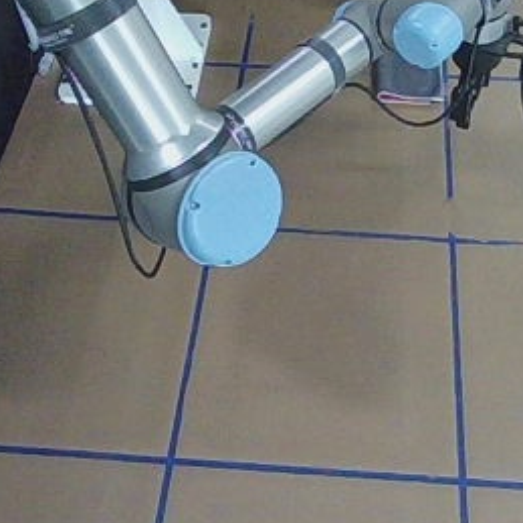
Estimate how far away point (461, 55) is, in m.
1.066
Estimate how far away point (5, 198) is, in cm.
128.6
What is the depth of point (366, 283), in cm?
119.2
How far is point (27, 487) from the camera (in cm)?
100.3
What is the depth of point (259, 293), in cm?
118.0
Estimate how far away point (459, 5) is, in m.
0.904
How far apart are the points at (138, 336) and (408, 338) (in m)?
0.411
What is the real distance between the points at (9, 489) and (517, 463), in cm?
69.1
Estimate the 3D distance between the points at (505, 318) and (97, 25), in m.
0.767
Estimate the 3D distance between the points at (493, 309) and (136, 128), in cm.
68.1
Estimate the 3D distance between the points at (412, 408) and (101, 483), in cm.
44.1
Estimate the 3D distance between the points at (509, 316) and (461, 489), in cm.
29.1
